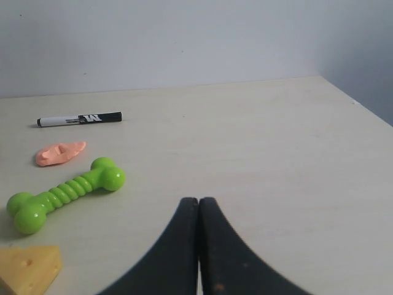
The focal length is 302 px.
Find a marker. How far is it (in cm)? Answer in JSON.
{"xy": [80, 119], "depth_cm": 55.1}
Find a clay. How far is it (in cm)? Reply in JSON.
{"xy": [60, 153], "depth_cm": 46.5}
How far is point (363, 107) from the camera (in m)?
0.600
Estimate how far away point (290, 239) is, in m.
0.332
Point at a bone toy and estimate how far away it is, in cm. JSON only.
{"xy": [68, 193], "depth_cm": 37.1}
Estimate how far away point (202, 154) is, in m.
0.470
